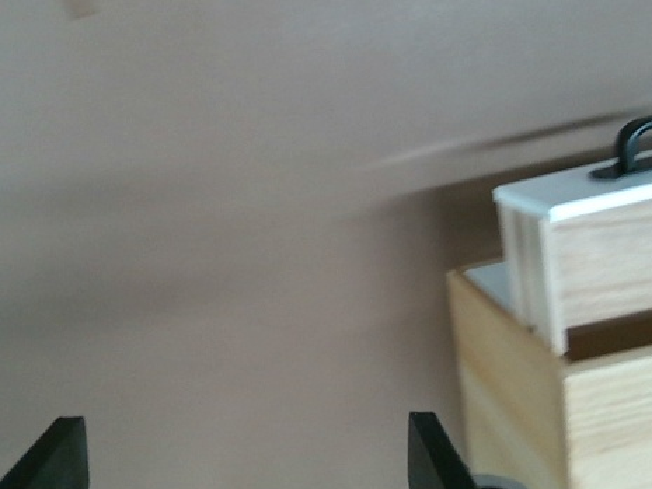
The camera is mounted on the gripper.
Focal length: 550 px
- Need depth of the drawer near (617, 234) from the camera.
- 415 mm
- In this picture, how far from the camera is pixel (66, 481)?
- 135 mm
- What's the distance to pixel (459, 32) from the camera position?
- 485 mm
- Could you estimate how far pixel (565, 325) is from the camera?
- 430 mm
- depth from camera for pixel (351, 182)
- 508 mm
